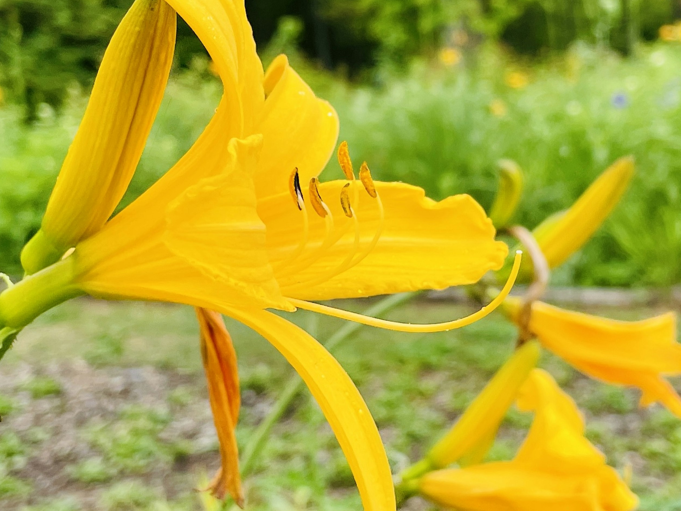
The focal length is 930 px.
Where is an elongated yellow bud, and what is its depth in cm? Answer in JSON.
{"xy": [108, 131], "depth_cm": 15.8}
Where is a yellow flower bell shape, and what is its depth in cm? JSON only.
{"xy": [273, 225], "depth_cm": 17.8}
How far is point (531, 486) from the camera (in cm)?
24.4
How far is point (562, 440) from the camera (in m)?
0.246
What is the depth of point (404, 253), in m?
0.188
